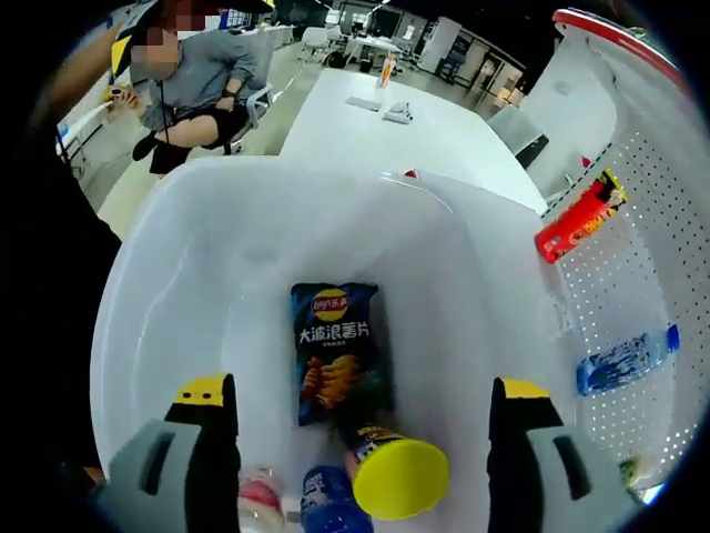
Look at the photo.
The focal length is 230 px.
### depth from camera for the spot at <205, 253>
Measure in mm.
About 237 millimeters.

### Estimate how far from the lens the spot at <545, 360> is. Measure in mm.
236 millimeters or so.

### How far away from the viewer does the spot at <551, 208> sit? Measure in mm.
Depth: 414 millimeters.

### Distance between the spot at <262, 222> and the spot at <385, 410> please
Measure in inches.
I get 11 inches.

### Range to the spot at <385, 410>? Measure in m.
Around 0.27 meters.

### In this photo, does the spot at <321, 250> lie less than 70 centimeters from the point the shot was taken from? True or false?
true

